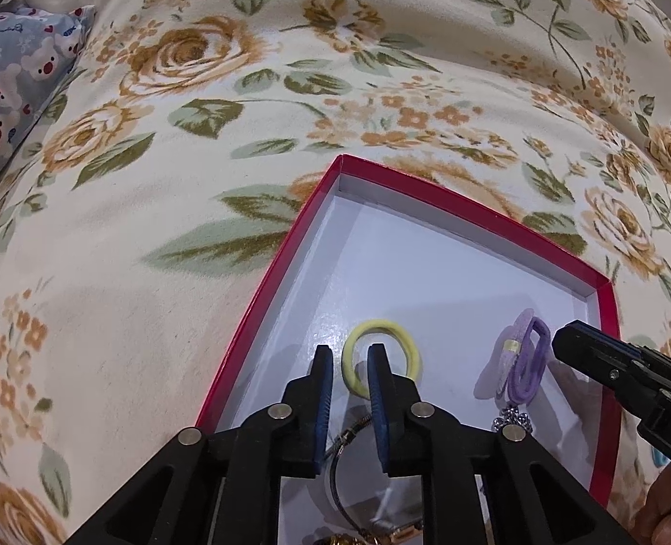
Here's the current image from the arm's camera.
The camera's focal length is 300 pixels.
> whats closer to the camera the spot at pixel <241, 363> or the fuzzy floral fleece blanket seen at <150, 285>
the spot at pixel <241, 363>
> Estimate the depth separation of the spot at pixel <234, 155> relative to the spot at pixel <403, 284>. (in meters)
0.057 meters
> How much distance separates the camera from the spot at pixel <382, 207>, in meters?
0.179 meters
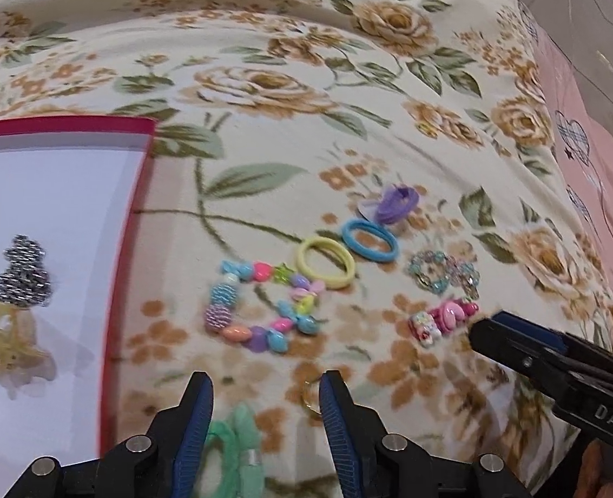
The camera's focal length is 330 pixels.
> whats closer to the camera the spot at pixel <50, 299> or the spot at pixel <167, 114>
the spot at pixel <50, 299>
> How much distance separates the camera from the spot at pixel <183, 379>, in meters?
0.138 meters
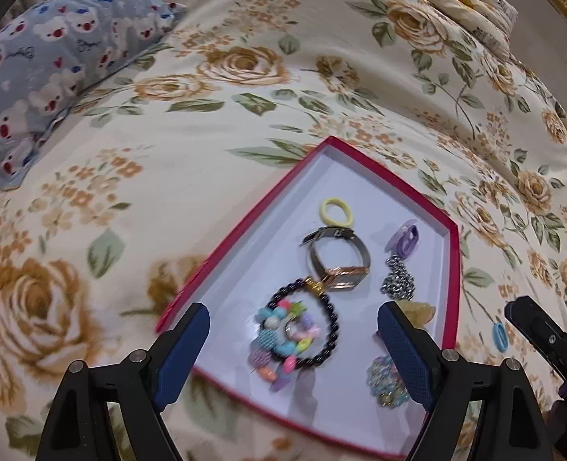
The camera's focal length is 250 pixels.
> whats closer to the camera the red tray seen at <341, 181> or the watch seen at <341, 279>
the watch
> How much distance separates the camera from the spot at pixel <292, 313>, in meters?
0.173 meters
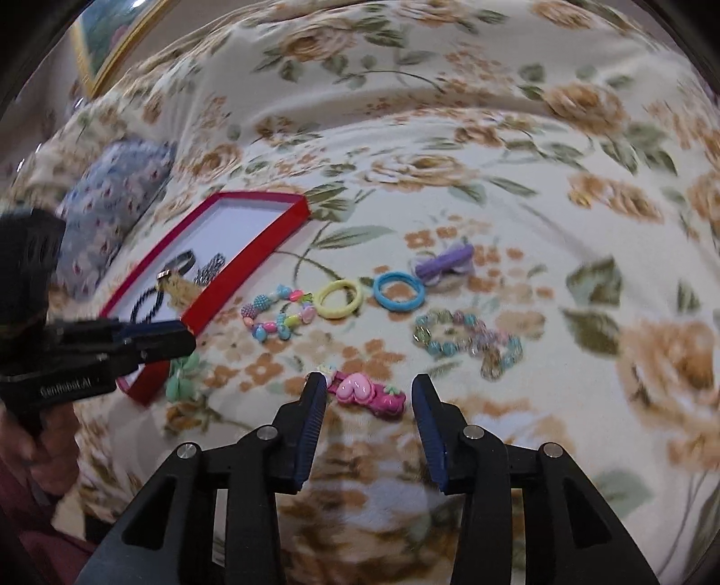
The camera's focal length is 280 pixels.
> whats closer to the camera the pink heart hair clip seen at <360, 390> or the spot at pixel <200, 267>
the pink heart hair clip seen at <360, 390>
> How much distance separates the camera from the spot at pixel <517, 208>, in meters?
0.233 meters
